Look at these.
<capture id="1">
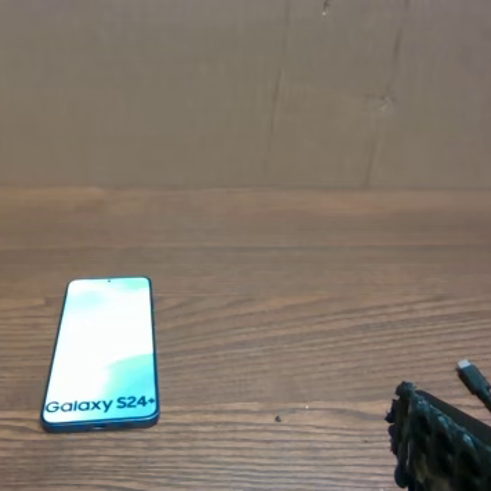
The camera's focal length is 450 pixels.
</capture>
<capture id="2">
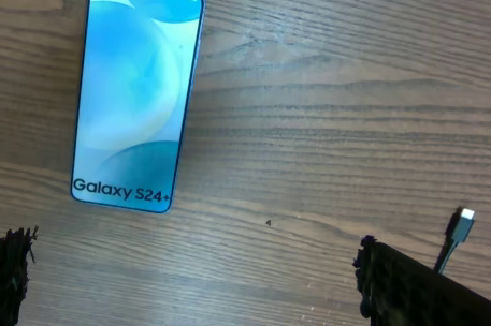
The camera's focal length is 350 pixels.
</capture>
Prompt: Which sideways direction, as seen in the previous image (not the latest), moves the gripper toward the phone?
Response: left

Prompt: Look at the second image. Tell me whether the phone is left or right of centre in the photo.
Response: left

